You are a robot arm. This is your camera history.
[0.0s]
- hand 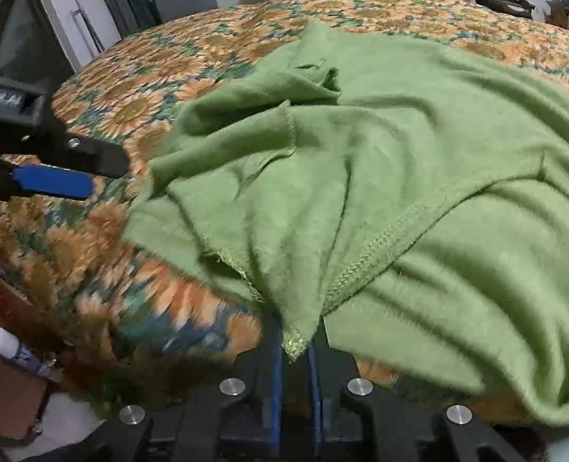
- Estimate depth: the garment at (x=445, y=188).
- 13.4 cm.
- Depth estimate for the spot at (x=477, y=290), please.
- 11.0 cm.
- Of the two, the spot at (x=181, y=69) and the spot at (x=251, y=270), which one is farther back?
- The spot at (x=181, y=69).
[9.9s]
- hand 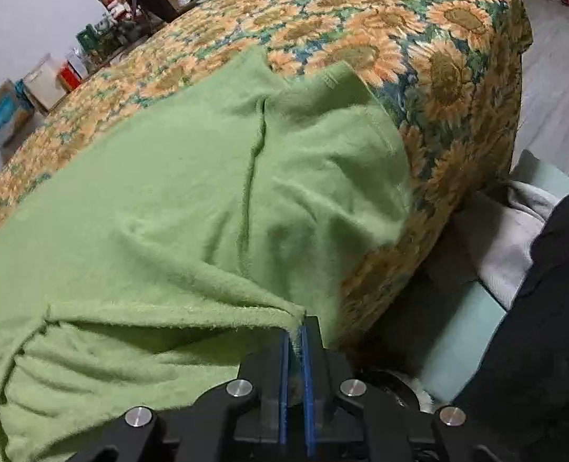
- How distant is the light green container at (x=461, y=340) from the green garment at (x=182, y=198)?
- 38.0 cm.
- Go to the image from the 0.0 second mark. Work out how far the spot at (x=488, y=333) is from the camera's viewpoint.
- 9.8 cm.
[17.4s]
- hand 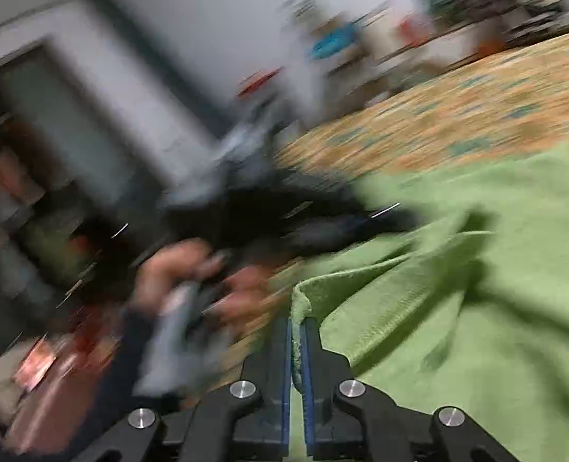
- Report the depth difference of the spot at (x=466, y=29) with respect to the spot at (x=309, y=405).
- 158.9 cm.
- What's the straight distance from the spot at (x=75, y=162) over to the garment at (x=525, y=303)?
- 266.6 cm.
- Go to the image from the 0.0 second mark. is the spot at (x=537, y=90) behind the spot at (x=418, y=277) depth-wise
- Yes.
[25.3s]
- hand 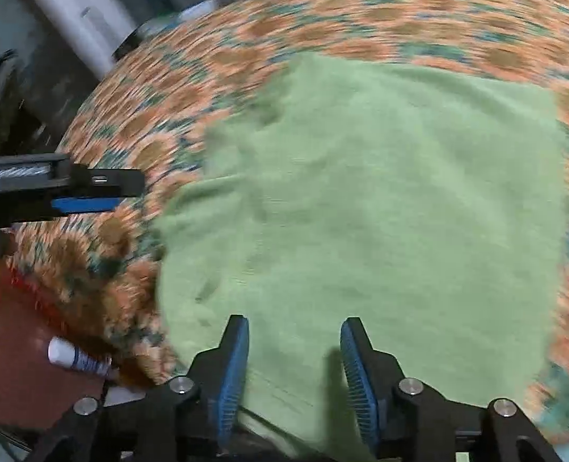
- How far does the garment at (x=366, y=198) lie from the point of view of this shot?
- 18.7 cm.
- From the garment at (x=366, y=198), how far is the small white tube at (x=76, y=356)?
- 84.2 cm.
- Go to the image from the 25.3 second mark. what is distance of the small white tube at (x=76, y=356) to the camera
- 67.0 cm.
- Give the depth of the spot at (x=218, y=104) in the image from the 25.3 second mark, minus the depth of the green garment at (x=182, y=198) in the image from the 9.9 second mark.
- 14.2 cm.
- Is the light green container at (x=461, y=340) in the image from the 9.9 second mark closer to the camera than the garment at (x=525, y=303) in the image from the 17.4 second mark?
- No.
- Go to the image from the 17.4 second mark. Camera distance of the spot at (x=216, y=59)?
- 274.3 cm.
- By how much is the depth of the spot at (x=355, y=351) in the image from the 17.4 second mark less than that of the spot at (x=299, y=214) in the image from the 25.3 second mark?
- 6.7 cm.
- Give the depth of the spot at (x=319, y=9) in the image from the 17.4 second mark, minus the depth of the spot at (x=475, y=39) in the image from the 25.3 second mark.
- 193.8 cm.
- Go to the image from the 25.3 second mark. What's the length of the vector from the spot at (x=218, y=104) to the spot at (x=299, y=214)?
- 19.5 cm.
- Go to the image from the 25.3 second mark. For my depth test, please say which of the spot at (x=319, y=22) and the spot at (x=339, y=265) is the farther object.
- The spot at (x=319, y=22).
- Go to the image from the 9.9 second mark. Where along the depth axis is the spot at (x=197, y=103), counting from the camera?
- 24.1 cm.
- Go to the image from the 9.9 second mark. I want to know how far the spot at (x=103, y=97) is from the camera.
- 38.2 cm.
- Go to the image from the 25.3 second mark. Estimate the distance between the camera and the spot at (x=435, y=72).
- 22.4 cm.
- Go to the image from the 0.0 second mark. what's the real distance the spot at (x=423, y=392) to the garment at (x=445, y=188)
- 8.9 cm.
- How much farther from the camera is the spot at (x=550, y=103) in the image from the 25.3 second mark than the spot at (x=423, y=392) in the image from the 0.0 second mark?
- 7.3 cm.
